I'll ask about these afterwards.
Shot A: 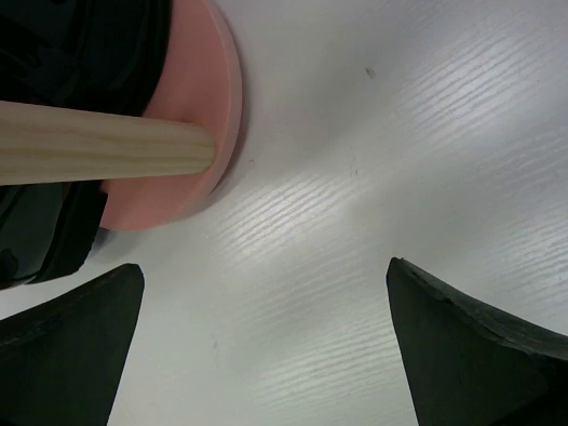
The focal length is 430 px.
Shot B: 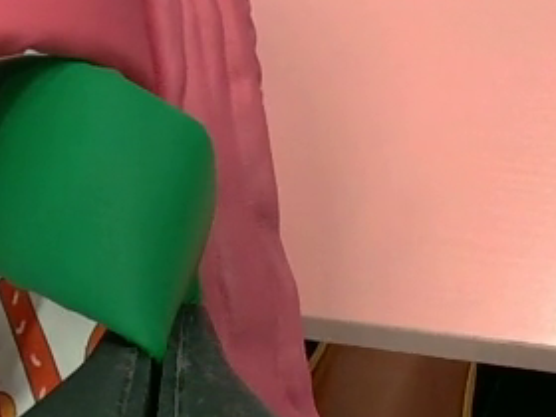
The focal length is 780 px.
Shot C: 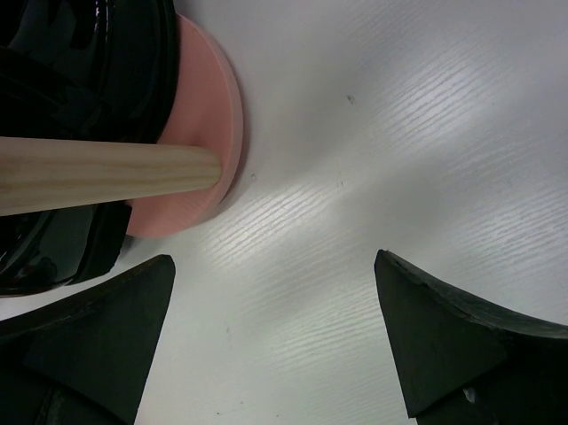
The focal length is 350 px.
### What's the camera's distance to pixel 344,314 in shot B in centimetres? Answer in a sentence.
Pixel 344,314 in shot B has a depth from the camera of 21.7 centimeters.

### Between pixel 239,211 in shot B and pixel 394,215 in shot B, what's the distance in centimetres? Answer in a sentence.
Taking depth into account, pixel 239,211 in shot B and pixel 394,215 in shot B are 9.8 centimeters apart.

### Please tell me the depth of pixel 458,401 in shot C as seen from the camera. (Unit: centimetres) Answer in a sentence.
The distance from the camera to pixel 458,401 in shot C comes out to 7.6 centimeters.

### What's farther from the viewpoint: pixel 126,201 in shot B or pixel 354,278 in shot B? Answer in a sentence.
Ranking pixel 126,201 in shot B and pixel 354,278 in shot B by depth, the farther comes out as pixel 354,278 in shot B.

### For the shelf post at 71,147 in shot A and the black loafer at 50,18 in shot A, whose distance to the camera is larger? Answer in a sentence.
Of the shelf post at 71,147 in shot A and the black loafer at 50,18 in shot A, the camera is farther from the black loafer.

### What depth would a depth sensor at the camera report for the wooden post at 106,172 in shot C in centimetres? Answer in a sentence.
The camera is separated from the wooden post at 106,172 in shot C by 16.0 centimeters.

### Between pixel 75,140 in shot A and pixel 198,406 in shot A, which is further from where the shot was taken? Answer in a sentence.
From the camera's viewpoint, the farther of pixel 198,406 in shot A and pixel 75,140 in shot A is pixel 198,406 in shot A.

